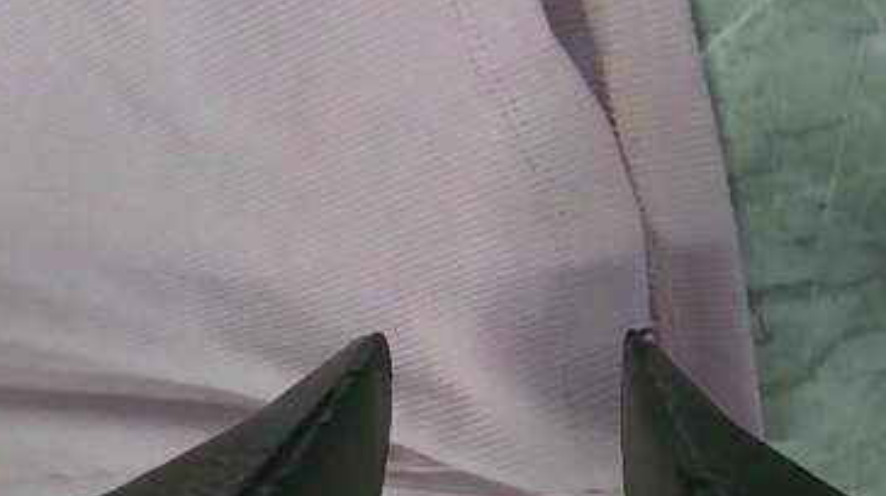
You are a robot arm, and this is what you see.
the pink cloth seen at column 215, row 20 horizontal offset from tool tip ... Left 6 cm.
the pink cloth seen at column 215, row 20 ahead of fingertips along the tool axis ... 7 cm.
